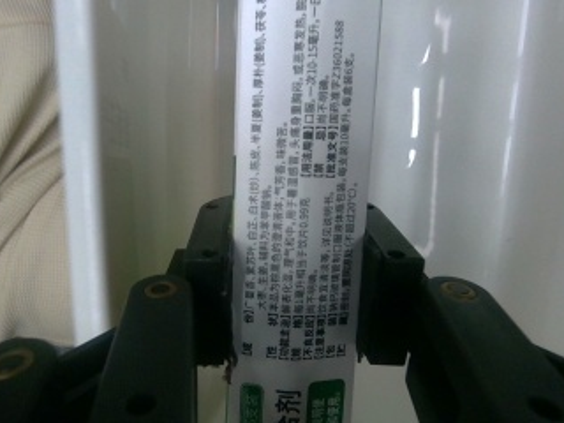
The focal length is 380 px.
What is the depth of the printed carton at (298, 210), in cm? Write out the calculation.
Real size ≈ 2.9 cm
Endpoints: (233, 209), (365, 213)
Apparent size = sqrt((365 - 233)^2 + (213 - 209)^2) = 132 px
Depth = focal length * real size / apparent size = 380 * 2.9 / 132 = 8.3 cm
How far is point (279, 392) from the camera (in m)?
0.091
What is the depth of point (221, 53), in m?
0.193
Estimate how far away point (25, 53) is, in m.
0.230
